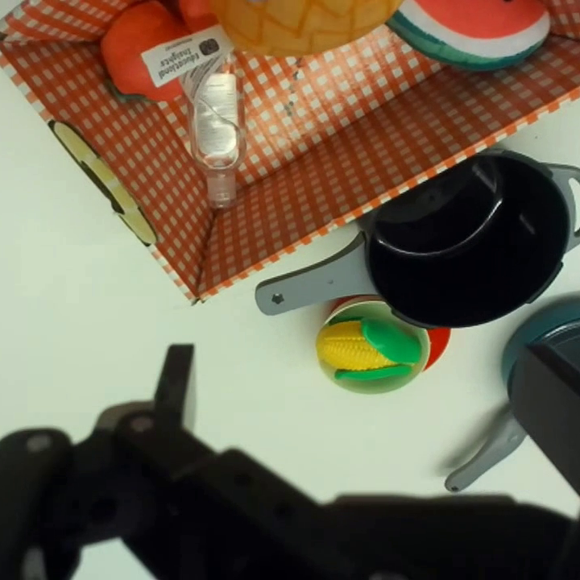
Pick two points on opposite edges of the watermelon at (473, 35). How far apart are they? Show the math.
Physical size ≈ 7.2 cm
Opposite edges: (399, 35), (546, 35)
Apparent size = 546 - 399 = 147 px
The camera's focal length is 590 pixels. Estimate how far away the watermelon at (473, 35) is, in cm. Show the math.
Depth = focal length * physical size / apparent size = 590 * 7.2 / 147 = 28.9 cm
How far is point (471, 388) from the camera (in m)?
0.50
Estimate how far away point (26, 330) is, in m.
0.50
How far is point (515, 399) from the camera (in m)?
0.16
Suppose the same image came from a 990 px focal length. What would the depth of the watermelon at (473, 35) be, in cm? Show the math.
Depth = focal length * physical size / apparent size = 990 * 7.2 / 147 = 48.5 cm
